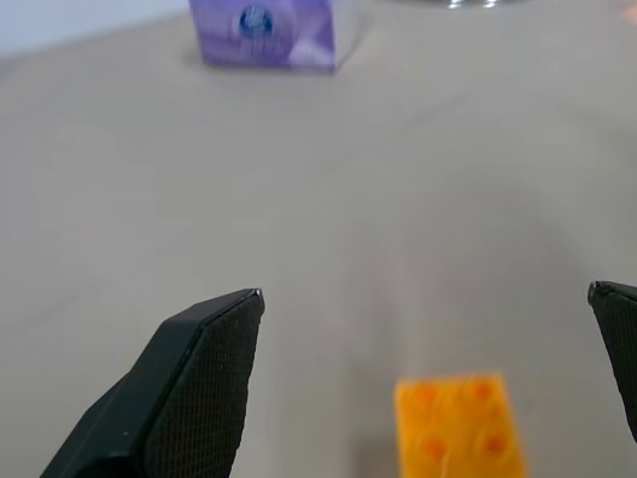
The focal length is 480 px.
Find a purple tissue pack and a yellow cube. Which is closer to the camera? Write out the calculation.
Purple tissue pack: at (247, 25), depth ≈ 37.3 cm
Yellow cube: at (462, 464), depth ≈ 12.4 cm
Comparison: 12.4 < 37.3
Closer: yellow cube
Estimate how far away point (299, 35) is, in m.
0.374
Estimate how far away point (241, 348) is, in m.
0.088
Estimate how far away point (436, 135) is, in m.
0.331
